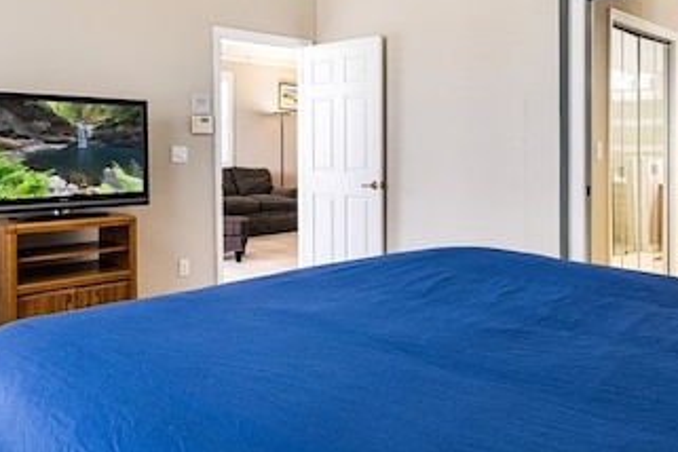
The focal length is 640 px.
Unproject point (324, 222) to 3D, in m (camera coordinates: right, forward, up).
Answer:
(-0.11, 5.03, 0.04)

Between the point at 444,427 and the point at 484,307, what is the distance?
28.0 inches

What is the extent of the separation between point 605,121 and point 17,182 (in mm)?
3506

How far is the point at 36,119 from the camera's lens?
11.3 feet

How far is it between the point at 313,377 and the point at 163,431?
277 millimetres

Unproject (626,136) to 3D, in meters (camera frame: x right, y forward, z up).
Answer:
(2.11, 4.56, 0.67)

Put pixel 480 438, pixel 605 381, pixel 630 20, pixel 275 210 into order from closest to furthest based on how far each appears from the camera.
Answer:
pixel 480 438, pixel 605 381, pixel 630 20, pixel 275 210

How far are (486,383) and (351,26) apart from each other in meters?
4.22

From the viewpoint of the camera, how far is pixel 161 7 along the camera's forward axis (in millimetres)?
4214

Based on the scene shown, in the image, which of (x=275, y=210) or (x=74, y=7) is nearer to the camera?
(x=74, y=7)

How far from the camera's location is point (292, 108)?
32.3 feet

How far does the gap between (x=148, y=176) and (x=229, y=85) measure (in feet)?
17.3

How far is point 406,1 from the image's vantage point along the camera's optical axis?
14.7ft

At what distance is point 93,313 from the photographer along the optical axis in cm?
158

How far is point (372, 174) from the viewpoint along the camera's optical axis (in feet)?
15.3

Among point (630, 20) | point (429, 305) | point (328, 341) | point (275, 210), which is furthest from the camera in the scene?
point (275, 210)

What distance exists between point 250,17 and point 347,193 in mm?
1518

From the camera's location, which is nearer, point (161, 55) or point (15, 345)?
point (15, 345)

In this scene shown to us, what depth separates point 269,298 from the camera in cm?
170

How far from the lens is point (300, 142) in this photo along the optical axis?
17.1 feet

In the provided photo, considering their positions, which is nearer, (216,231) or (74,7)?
(74,7)

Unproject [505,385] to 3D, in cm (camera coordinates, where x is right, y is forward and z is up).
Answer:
(28, 109, -26)

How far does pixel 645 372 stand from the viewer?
1140 mm
